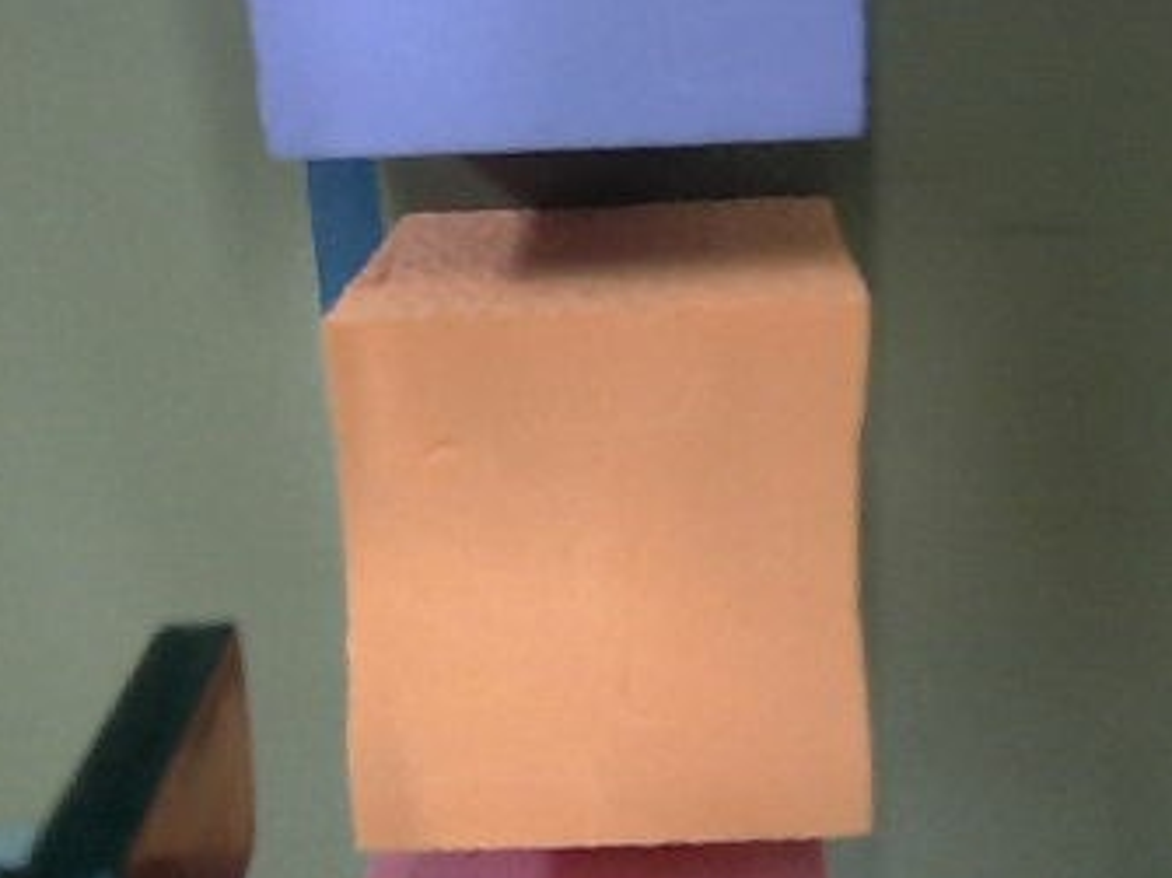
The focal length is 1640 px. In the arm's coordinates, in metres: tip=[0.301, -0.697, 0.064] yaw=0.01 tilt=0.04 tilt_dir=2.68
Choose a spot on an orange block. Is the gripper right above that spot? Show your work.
Orange block: pixel (596, 404)
Spot straight below the gripper: (736, 595)
Offset right in the picture ~ -0.015 m
Offset up in the picture ~ 0.021 m
Picture right, in the arm's axes = (cos(yaw), sin(yaw)) = (cos(0.01), sin(0.01)) = (1.000, 0.010)
Picture up, in the arm's axes = (-sin(yaw), cos(yaw)) = (-0.010, 1.000)
Move = offset right * picture right + offset up * picture up = -0.015 * (1.000, 0.010) + 0.021 * (-0.010, 1.000) = (-0.015, 0.021) m
Goal = tip + move = (0.301, -0.697) + (-0.015, 0.021) = (0.286, -0.676) m
Length of the move = sqrt((-0.015)**2 + 0.021**2) = 0.026 m
Lined up (within 0.02 m)? 0.026 >= 0.02, so no
